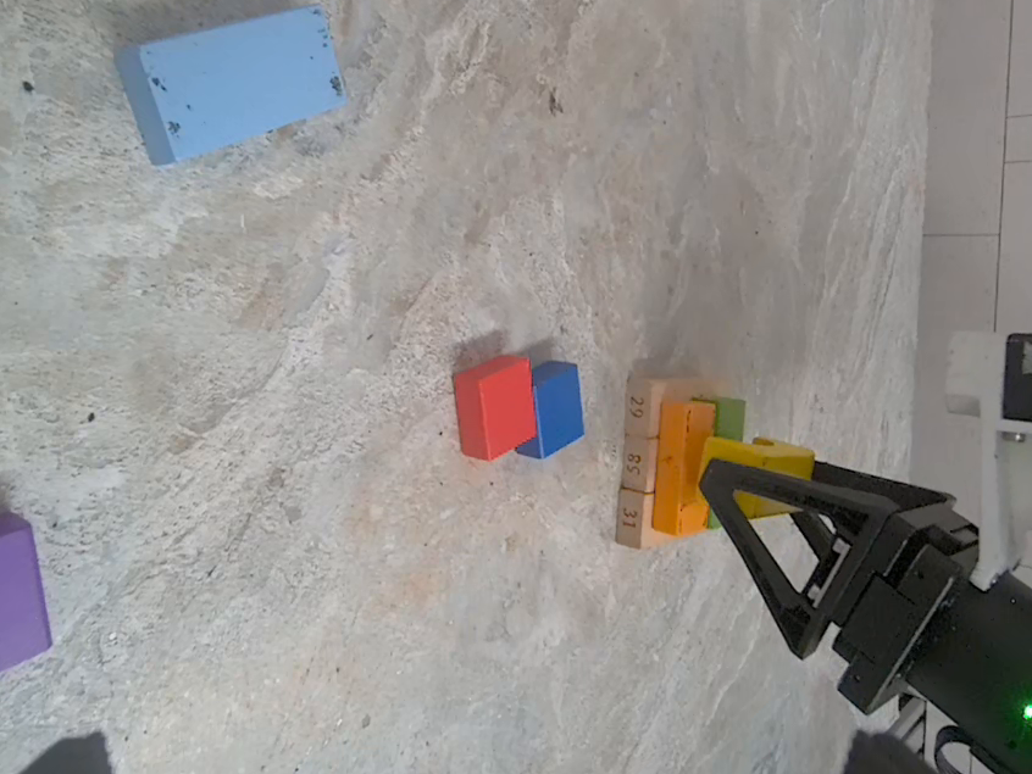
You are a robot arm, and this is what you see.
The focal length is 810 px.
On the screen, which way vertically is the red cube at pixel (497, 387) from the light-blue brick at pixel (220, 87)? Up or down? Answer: Down
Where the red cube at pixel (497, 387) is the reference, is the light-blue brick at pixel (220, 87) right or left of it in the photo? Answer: Left
